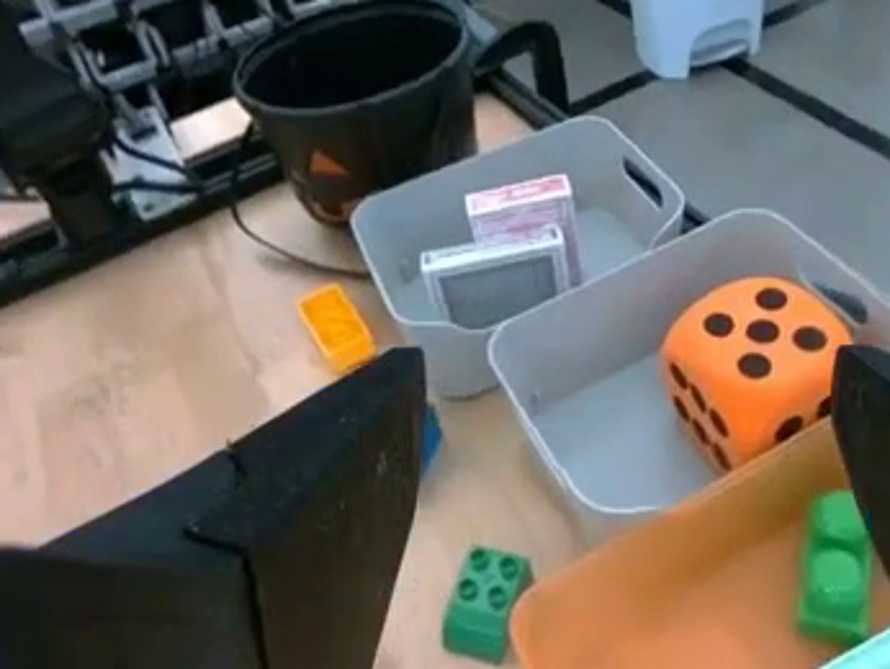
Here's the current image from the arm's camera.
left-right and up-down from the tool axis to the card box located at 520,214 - Left: 28 mm, then down: 115 mm
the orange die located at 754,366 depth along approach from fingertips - 270 mm
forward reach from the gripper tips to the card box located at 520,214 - 398 mm
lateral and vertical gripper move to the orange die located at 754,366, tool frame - Right: 93 mm, then down: 151 mm
